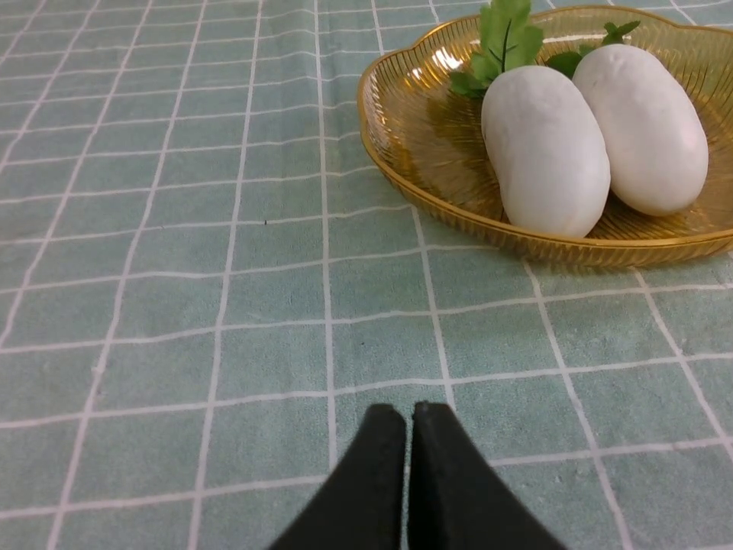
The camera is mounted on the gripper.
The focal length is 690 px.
(1) How far from the spot at pixel x=85, y=351 is the spot at pixel x=66, y=523 (metres)?
Solution: Approx. 0.082 m.
(2) camera to the spot at pixel x=379, y=452 distance pls
Use metres.
Solution: Approx. 0.095 m.
(3) Under 0.42 m from the camera, the spot at pixel x=409, y=275?
Solution: Yes.
(4) closer to camera: the spot at pixel x=689, y=398 or the spot at pixel x=430, y=202?
Solution: The spot at pixel x=689, y=398.
